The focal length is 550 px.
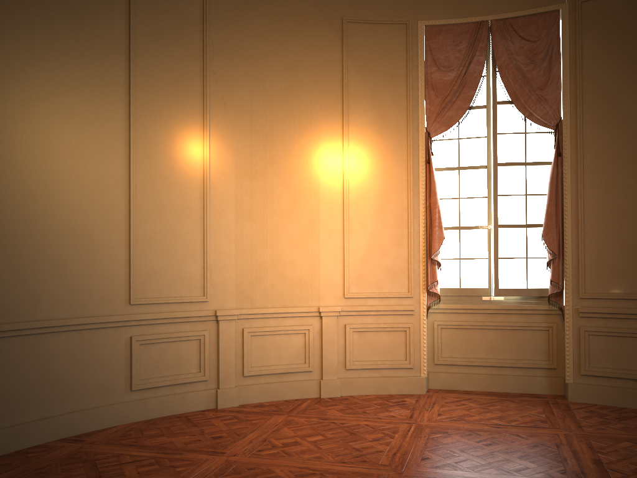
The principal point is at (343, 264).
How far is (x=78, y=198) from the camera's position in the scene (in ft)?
14.0

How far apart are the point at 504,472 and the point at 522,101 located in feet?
11.7

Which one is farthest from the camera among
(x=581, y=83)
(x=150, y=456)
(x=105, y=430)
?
(x=581, y=83)

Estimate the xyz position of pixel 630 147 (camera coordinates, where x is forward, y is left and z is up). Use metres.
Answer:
(4.95, -2.57, 1.05)

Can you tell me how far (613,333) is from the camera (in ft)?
16.4

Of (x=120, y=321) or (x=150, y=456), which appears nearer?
(x=150, y=456)

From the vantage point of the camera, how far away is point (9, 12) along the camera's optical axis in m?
3.85

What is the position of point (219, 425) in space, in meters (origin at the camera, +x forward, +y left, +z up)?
(4.44, 1.00, -1.29)

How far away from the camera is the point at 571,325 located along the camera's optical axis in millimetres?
5189

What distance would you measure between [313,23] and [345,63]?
1.64ft

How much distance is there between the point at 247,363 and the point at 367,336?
1223mm

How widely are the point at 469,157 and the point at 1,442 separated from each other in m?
4.74

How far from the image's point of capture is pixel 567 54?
5.23 meters

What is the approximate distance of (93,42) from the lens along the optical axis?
4.37 m

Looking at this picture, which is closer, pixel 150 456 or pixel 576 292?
pixel 150 456

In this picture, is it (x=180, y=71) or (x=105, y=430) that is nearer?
(x=105, y=430)

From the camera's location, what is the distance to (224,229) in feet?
16.7

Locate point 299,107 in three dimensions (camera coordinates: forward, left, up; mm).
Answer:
(5421, 437, 1537)

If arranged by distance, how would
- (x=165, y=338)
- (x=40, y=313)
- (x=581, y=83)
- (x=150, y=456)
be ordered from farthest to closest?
(x=581, y=83) > (x=165, y=338) > (x=40, y=313) > (x=150, y=456)

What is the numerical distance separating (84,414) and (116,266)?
117cm

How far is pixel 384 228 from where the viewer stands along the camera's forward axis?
18.3 ft

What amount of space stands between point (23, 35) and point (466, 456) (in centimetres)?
426

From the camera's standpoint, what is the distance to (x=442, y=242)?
5.41 metres
